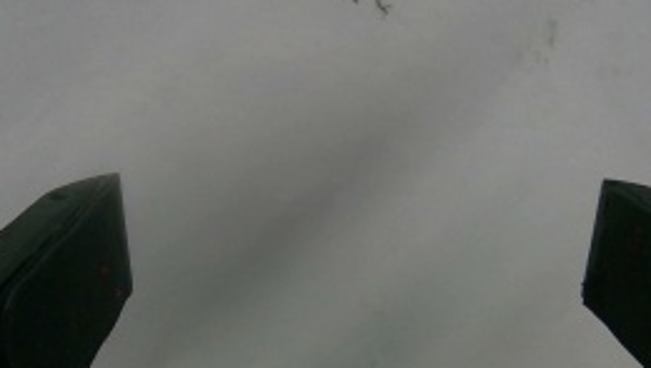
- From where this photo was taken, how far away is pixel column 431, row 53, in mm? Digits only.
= 157
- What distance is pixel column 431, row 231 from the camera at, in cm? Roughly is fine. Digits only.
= 17
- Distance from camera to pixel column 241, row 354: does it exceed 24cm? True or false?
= false
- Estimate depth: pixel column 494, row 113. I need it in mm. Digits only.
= 167
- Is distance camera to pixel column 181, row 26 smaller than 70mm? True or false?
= false
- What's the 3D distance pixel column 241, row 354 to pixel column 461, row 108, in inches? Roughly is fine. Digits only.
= 4
